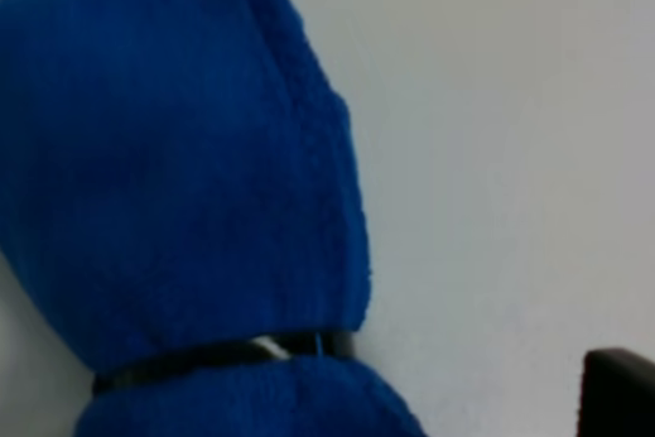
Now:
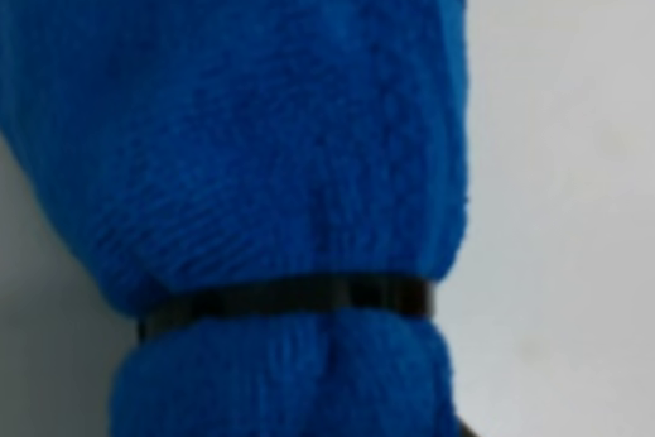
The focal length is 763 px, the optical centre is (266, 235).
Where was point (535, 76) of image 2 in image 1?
out of view
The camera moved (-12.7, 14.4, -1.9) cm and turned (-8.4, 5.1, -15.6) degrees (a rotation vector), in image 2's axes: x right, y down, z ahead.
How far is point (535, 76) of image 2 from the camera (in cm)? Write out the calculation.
Same point in image 1: out of view, so can't triangulate
Depth ≈ 17.8 cm
